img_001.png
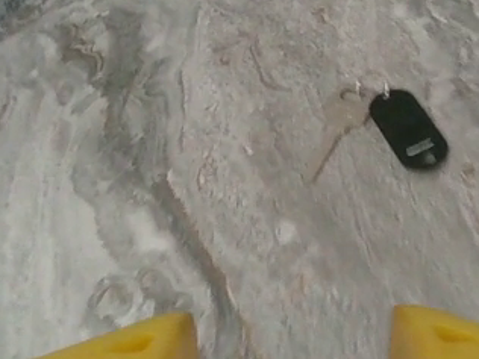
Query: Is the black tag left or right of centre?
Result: Right
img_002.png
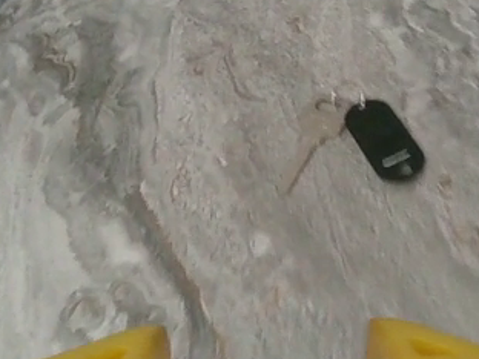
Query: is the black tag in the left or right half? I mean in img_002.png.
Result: Right
